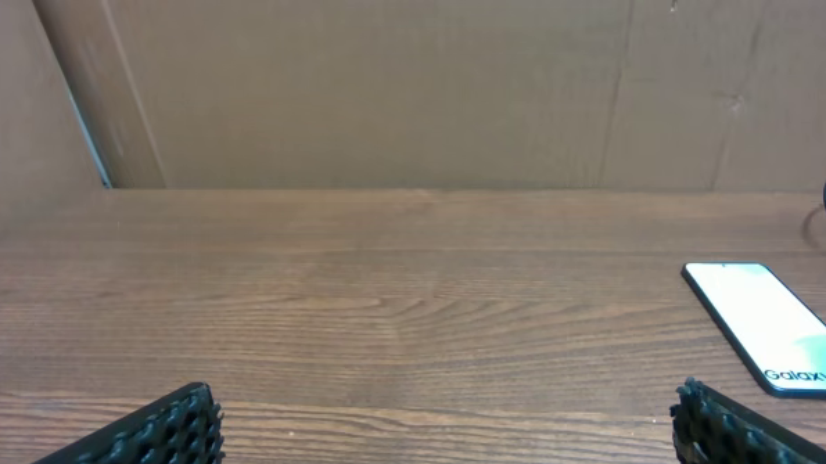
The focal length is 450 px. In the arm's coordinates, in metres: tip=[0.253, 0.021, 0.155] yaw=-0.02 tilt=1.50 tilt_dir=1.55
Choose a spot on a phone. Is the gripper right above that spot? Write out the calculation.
Phone: pixel (801, 362)
Going straight down, the gripper lands: below the picture
Error right in the picture ≈ 0.253 m
Error up in the picture ≈ 0.164 m
Picture right, in the arm's axes = (cos(yaw), sin(yaw)) = (cos(-0.02), sin(-0.02)) = (1.000, -0.020)
Picture up, in the arm's axes = (-sin(yaw), cos(yaw)) = (0.020, 1.000)
Move = error right · picture right + error up · picture up = 0.253 · (1.000, -0.020) + 0.164 · (0.020, 1.000) = (0.256, 0.159) m
Target = tip + move = (0.253, 0.021) + (0.256, 0.159) = (0.509, 0.180) m
Length of the move = √(0.256² + 0.159²) = 0.301 m
Lined up (within 0.02 m)? 0.301 ≥ 0.02, so no
